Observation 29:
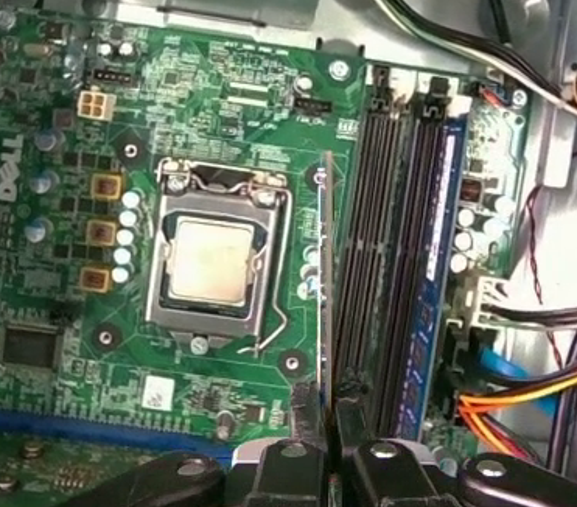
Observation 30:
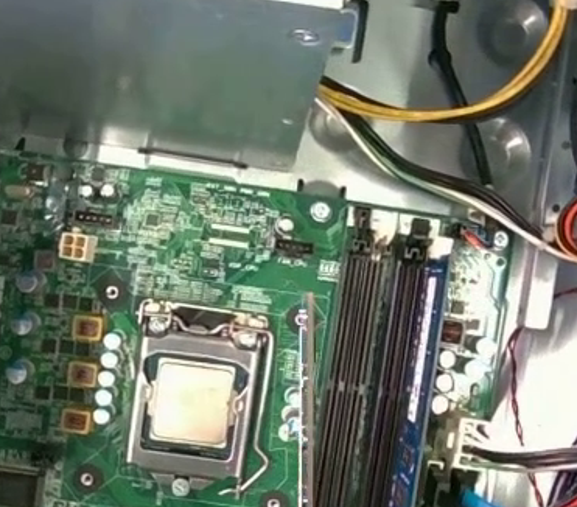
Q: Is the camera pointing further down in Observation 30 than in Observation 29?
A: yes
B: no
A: B
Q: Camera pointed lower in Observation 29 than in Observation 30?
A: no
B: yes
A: B
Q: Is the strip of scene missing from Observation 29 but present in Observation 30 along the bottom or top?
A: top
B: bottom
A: A
